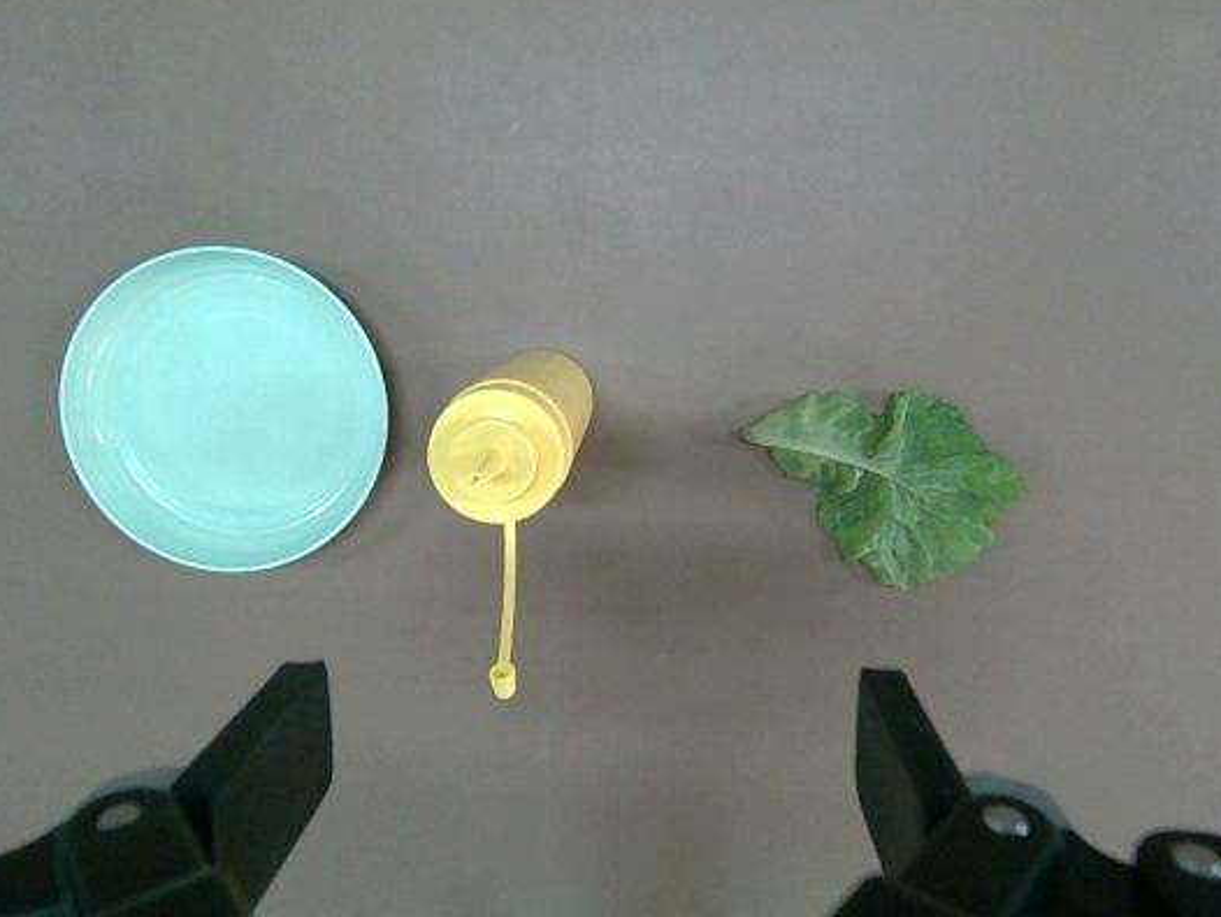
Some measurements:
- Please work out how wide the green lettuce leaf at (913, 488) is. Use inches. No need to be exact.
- Close to 4 inches.
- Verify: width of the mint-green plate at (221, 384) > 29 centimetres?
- no
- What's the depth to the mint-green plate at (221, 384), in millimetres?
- About 553 millimetres.
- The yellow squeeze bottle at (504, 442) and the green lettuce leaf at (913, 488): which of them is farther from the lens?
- The green lettuce leaf is more distant.
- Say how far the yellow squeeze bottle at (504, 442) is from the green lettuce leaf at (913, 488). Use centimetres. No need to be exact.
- I get 27 centimetres.
